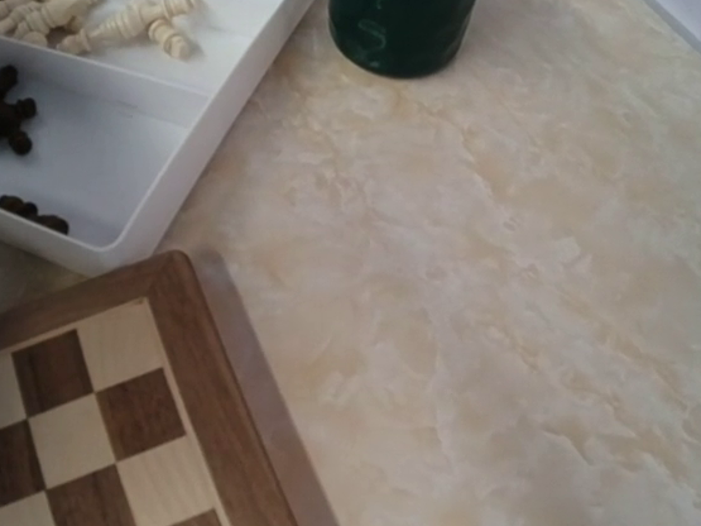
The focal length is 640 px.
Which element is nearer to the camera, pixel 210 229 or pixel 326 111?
pixel 210 229

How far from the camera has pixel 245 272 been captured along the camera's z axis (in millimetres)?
308

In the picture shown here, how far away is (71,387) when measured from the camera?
0.815 ft

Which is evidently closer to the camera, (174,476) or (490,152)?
(174,476)

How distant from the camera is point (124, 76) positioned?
329 millimetres

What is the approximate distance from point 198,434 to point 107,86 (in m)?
0.20

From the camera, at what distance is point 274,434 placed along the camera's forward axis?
0.27 metres

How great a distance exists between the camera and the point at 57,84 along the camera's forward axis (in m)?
0.35

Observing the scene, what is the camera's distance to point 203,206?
1.065ft

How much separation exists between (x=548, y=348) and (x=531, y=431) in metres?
0.04

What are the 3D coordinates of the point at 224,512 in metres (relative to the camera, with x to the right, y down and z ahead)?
(-0.048, 0.093, 0.230)

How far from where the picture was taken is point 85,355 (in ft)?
0.84

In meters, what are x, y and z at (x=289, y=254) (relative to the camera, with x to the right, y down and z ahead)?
(-0.030, -0.004, 0.314)

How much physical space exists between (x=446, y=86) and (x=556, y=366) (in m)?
0.18

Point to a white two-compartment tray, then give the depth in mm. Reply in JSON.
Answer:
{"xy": [206, 120], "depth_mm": 312}

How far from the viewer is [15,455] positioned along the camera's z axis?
0.23 m

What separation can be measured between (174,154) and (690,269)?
27.3 centimetres
